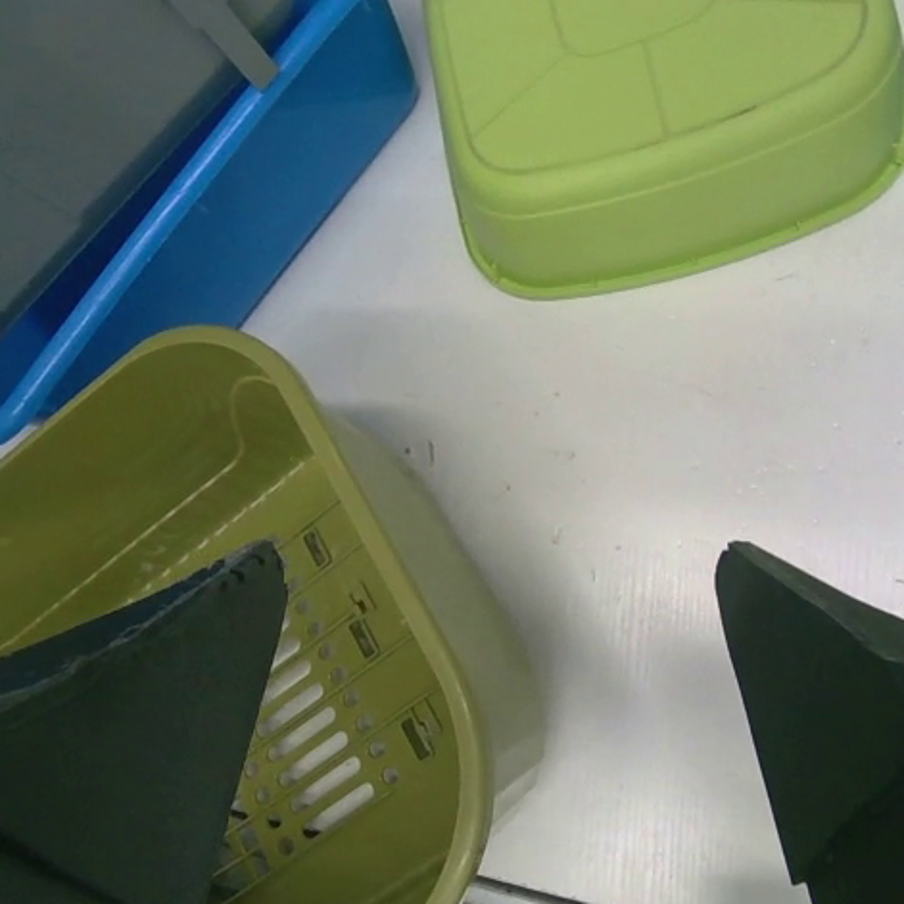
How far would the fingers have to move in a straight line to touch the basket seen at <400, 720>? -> 0.301 m
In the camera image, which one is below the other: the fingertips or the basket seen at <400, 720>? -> the basket seen at <400, 720>
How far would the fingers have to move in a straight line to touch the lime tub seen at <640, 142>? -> 0.299 m
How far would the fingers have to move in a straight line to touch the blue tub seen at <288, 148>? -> 0.392 m
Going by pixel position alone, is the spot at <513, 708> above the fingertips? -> no
